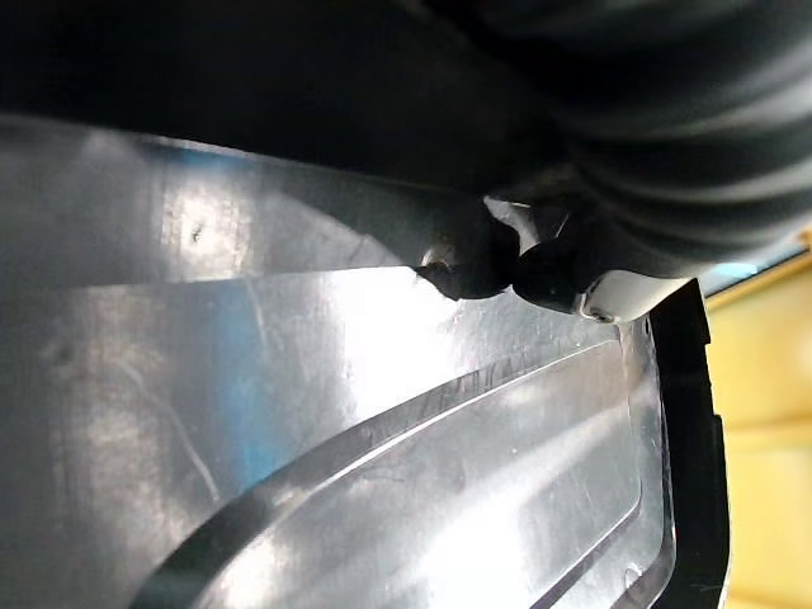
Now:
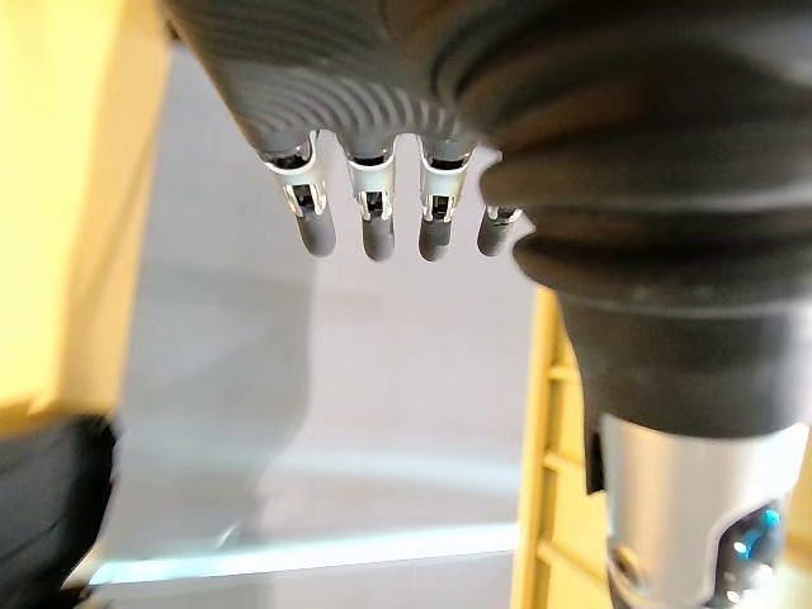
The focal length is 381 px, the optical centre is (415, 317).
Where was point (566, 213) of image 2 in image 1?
on the gripper
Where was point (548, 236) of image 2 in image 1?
on the gripper
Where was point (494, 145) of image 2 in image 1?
on the gripper
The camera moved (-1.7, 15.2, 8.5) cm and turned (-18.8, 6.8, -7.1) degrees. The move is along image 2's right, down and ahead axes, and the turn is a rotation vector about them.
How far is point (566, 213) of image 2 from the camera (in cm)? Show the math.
Match in image 1: it moves with the camera, so can't triangulate
Depth ~ 6.1 cm
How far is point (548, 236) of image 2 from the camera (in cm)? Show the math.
Match in image 1: it moves with the camera, so can't triangulate
Depth ~ 6.7 cm
